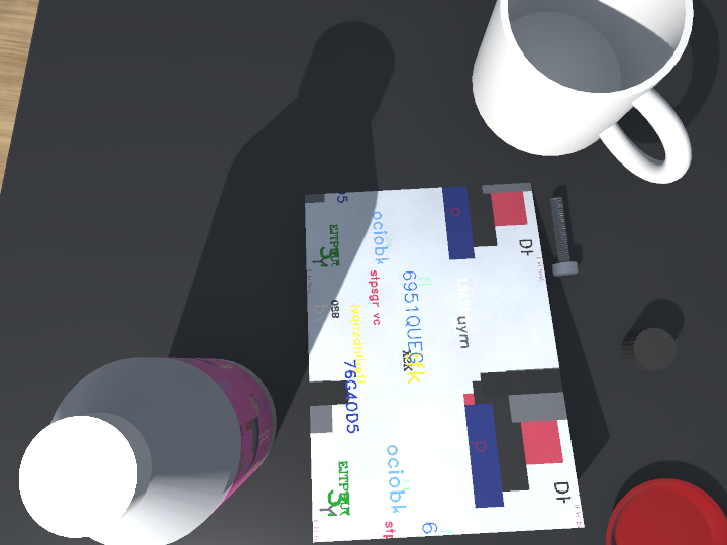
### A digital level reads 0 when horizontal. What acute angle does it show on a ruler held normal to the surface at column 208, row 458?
~28°

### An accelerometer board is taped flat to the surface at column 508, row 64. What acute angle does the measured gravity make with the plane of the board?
~0°

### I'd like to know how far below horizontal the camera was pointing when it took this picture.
~83°

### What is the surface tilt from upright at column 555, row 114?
~0°

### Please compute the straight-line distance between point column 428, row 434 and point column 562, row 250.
~11 cm

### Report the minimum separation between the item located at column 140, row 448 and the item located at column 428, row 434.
~2 cm

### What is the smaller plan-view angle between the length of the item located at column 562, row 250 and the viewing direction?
~3°

